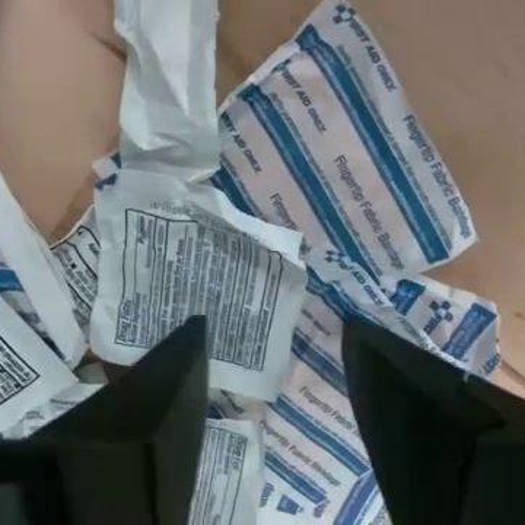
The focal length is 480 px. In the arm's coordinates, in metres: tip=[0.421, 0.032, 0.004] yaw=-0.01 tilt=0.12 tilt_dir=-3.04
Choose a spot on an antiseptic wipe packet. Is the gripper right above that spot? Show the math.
Antiseptic wipe packet: pixel (196, 260)
Spot straight below the gripper: (290, 337)
Gap right in the picture ≈ -0.021 m
Gap up in the picture ≈ 0.019 m
Picture right, in the arm's axes = (cos(yaw), sin(yaw)) = (cos(-0.01), sin(-0.01)) = (1.000, -0.010)
Picture up, in the arm's axes = (-sin(yaw), cos(yaw)) = (0.010, 1.000)
Move = gap right × picture right + gap up × picture up = -0.021 × (1.000, -0.010) + 0.019 × (0.010, 1.000) = (-0.021, 0.019) m
New position = tip + move = (0.421, 0.032) + (-0.021, 0.019) = (0.400, 0.051) m
Length of the move = √((-0.021)² + 0.019²) = 0.028 m
Lined up (within 0.02 m)? 0.028 ≥ 0.02, so no
